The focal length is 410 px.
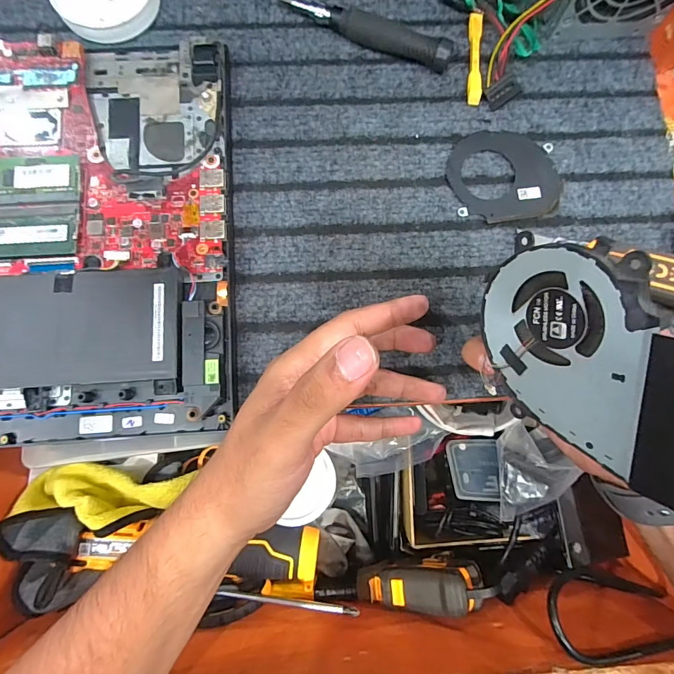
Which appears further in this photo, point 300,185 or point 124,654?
point 300,185

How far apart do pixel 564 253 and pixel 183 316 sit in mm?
217

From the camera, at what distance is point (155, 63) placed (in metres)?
0.31

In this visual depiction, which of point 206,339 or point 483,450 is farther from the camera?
point 483,450

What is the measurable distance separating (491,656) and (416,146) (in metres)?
0.37

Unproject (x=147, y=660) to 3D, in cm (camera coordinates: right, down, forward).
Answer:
(-9.3, 15.9, 19.9)

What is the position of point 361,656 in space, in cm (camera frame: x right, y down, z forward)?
(1.7, 22.7, 28.7)

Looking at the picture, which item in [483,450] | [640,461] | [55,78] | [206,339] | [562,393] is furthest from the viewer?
[483,450]

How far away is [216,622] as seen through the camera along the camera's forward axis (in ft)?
1.11

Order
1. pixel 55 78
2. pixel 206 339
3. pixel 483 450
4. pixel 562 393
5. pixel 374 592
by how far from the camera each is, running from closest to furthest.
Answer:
pixel 562 393, pixel 206 339, pixel 55 78, pixel 374 592, pixel 483 450

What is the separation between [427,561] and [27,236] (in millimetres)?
389

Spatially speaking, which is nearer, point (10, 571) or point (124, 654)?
point (124, 654)

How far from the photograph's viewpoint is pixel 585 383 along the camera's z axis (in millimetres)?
164

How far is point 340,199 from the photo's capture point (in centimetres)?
30.2

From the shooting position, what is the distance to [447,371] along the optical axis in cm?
27.9

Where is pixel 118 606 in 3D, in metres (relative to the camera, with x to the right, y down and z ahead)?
(-0.103, 0.128, 0.193)

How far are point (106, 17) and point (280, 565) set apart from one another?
18.58 inches

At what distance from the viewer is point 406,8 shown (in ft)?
1.08

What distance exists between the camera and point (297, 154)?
0.31 meters

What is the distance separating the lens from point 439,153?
0.31 metres

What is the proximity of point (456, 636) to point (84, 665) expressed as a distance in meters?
0.25

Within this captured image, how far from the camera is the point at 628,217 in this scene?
300mm

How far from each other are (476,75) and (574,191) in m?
0.12
